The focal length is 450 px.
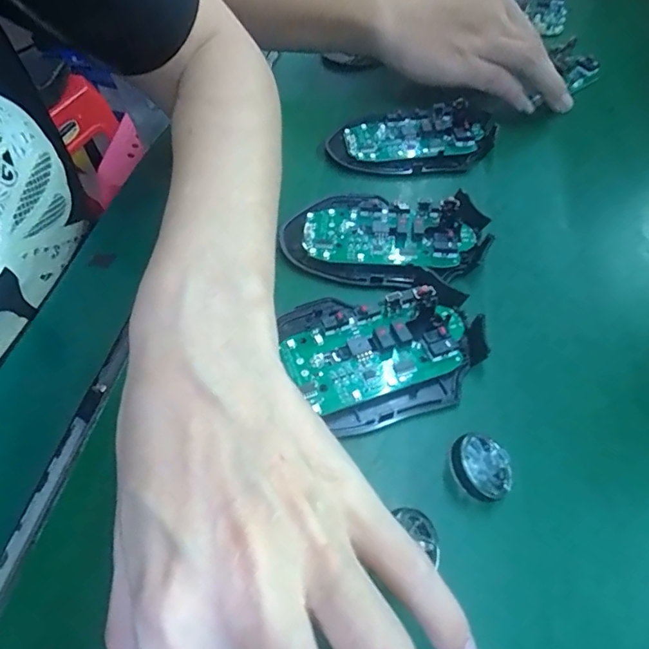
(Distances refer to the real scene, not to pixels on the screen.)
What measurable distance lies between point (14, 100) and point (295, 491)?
0.726 feet

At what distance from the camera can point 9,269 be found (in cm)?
20.7

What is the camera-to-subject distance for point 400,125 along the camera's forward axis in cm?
31.7

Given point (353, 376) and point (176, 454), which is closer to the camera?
point (176, 454)

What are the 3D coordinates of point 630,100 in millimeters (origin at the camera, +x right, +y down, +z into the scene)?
(230, -168, 336)

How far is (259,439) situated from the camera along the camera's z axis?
128mm

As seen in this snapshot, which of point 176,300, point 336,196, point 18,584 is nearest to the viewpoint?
point 176,300

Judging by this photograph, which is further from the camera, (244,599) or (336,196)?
(336,196)

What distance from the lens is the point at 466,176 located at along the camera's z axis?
30.2 cm

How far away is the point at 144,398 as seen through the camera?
132mm

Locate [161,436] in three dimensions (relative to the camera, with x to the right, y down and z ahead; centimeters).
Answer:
(-4.6, 3.2, 12.6)

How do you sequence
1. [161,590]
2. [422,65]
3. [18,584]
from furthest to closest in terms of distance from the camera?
[422,65]
[18,584]
[161,590]

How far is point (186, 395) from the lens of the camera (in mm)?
130

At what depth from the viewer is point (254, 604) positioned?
0.11 metres

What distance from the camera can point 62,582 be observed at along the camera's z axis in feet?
0.57

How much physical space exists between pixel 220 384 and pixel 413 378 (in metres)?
0.10

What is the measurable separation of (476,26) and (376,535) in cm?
33.4

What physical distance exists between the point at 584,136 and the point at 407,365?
0.39 meters

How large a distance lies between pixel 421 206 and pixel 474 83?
13.1 cm

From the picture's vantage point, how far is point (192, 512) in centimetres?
11.6

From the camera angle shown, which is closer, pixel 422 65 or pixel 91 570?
pixel 91 570

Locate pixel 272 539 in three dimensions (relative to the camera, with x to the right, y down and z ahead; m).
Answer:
(-0.013, 0.055, 0.115)
